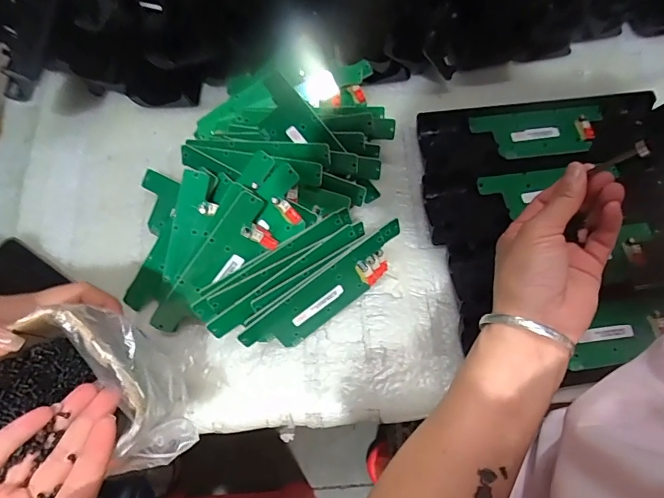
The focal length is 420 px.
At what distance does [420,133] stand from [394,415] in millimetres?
278

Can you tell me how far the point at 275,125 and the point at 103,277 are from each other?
0.687 ft

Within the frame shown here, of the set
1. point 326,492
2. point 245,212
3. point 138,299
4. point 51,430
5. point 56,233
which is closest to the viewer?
point 51,430

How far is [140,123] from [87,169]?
0.237 ft

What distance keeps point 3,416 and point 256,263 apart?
0.600 feet

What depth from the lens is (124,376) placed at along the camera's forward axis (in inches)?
9.41

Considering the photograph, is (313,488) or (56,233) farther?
(313,488)

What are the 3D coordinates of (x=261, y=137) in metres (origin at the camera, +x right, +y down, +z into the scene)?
(-0.062, -0.098, 0.392)

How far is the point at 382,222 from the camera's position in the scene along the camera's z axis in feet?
1.350

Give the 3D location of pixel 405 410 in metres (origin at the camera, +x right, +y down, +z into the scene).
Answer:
(0.062, 0.134, 0.336)

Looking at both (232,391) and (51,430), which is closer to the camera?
(51,430)

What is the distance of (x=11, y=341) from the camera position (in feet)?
0.729

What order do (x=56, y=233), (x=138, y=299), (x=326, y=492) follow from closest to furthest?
(x=138, y=299) < (x=56, y=233) < (x=326, y=492)

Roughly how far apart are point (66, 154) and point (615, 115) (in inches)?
22.34

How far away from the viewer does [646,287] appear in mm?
360

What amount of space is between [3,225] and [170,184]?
0.540 feet

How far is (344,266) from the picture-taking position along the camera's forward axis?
342 mm

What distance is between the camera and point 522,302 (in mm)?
245

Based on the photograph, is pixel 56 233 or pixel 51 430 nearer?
pixel 51 430

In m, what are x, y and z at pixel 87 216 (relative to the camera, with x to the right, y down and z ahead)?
(-0.236, -0.029, 0.428)

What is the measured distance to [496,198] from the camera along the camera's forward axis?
0.403 meters

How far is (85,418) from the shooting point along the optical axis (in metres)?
0.230

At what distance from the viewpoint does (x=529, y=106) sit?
43.8 centimetres
